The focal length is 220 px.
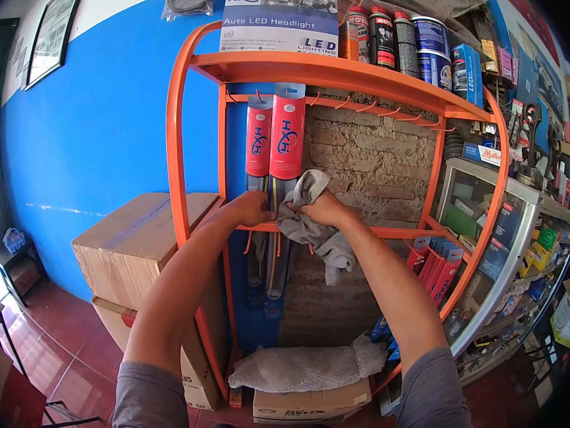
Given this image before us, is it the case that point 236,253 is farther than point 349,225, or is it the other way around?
point 236,253

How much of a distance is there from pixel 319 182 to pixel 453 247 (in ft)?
1.357

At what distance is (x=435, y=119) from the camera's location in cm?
54.5

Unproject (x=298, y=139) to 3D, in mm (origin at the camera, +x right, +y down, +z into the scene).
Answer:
(30, -155, 440)

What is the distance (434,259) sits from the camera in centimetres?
48.3

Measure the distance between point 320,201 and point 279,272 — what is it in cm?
26.1

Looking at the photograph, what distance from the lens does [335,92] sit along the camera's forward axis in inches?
21.49

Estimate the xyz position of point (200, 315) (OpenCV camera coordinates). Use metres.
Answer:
(-0.191, 0.235, 0.439)

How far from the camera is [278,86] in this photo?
39.4 centimetres

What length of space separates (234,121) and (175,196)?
1.075ft

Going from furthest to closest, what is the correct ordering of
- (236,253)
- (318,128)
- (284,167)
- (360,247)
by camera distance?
(236,253)
(318,128)
(284,167)
(360,247)

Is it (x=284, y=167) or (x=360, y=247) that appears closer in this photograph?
(x=360, y=247)

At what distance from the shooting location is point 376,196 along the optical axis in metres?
0.658

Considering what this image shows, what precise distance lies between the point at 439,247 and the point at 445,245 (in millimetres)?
21

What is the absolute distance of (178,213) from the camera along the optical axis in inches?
13.06

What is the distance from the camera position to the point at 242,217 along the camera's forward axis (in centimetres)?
38.6

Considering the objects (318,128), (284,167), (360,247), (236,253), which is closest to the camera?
(360,247)

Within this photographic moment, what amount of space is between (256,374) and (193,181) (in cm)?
62.4

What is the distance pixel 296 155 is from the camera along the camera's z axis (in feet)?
1.482

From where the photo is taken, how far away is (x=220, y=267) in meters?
0.746

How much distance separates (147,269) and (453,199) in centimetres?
88.6

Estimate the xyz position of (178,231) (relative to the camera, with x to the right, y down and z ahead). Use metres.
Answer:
(-0.182, 0.031, 0.345)

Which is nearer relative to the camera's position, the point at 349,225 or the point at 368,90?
the point at 349,225
